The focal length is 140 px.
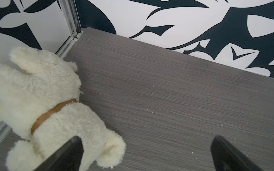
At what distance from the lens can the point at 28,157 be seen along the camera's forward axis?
0.20 meters

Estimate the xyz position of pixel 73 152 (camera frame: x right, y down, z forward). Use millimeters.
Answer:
(-41, 40, 96)

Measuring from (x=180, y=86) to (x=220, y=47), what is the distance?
213 millimetres

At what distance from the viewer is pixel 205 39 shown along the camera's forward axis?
44.4cm

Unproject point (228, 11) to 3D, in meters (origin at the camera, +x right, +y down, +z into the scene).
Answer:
(0.265, -0.200, 0.361)

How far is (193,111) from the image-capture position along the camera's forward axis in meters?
0.37

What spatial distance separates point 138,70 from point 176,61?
0.459ft

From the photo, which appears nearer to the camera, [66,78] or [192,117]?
[66,78]

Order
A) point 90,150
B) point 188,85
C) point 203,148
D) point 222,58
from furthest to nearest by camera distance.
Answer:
point 222,58
point 188,85
point 203,148
point 90,150

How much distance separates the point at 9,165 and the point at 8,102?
0.09 m

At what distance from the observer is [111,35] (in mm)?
482

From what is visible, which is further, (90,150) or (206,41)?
(206,41)

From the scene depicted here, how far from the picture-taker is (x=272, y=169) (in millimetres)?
325

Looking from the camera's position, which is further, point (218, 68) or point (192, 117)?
point (218, 68)

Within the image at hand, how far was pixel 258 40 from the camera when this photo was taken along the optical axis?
0.40 meters

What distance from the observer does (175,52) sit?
1.559ft

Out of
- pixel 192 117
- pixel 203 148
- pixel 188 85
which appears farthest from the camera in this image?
pixel 188 85

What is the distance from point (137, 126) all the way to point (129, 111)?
39 mm

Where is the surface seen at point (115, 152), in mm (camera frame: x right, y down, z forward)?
(-41, 121, 288)

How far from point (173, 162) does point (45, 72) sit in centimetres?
31.2

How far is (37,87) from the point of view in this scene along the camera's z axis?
24.2 cm

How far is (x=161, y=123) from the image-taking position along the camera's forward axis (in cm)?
34.8

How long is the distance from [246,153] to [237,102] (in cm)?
13.1
